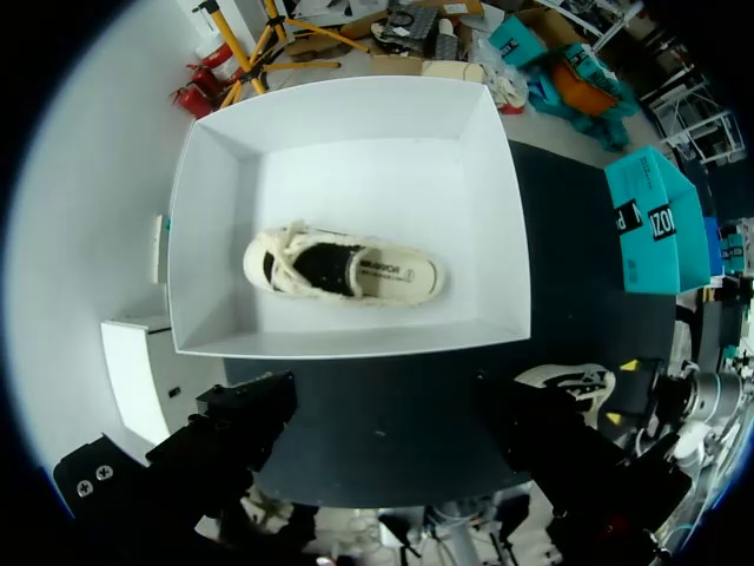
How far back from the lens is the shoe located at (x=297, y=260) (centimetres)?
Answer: Around 27.7 centimetres.
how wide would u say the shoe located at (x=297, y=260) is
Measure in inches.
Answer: Around 2.8 inches.
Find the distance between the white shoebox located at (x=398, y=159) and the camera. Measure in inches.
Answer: Around 13.4 inches.
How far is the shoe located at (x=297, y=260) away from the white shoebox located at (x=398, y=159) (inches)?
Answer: Around 8.4 inches.
